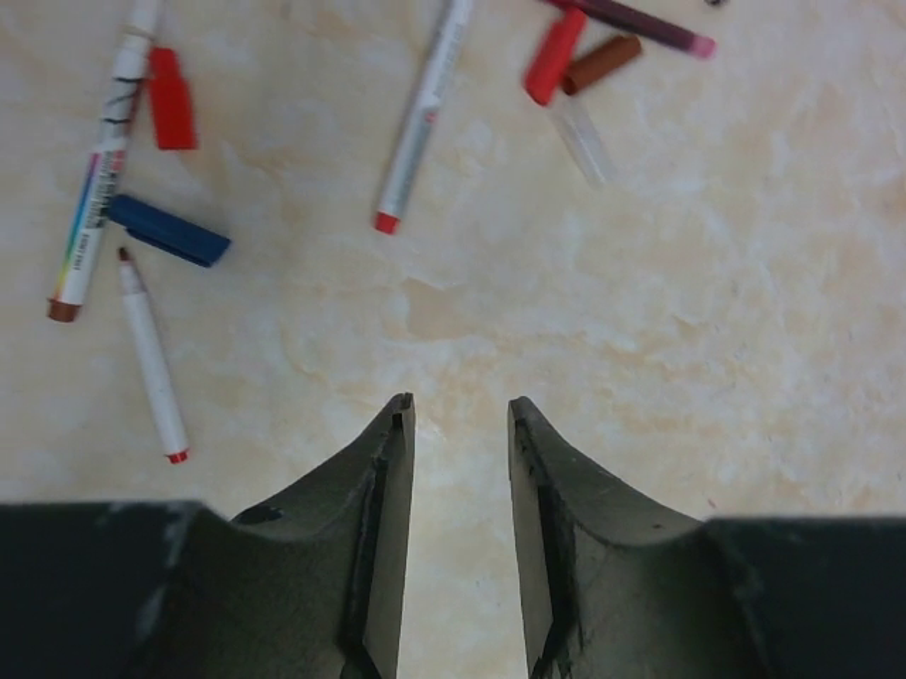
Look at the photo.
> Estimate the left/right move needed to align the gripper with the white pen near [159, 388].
left by 12.2cm
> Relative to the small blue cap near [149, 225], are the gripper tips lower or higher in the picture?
lower
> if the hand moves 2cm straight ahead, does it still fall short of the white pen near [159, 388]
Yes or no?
yes
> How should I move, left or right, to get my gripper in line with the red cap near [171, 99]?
left
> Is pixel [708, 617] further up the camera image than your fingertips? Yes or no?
no
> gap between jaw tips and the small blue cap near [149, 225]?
14.2cm
